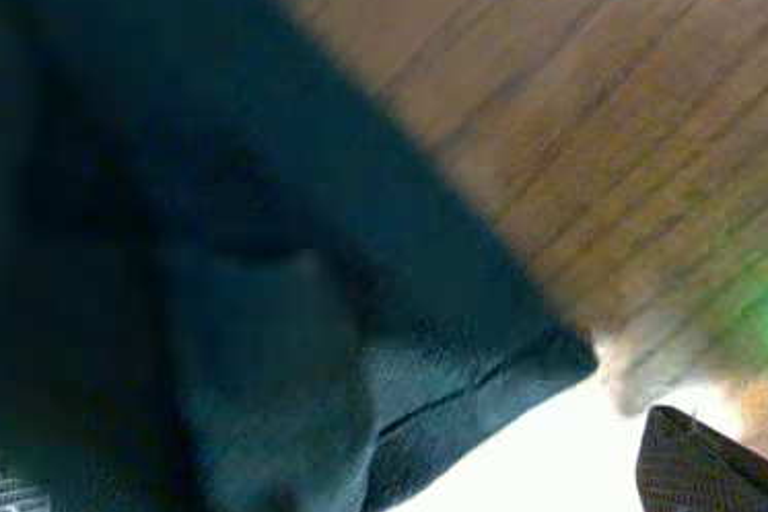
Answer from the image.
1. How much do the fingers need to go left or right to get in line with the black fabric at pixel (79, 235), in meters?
Just about 0.033 m to the left.
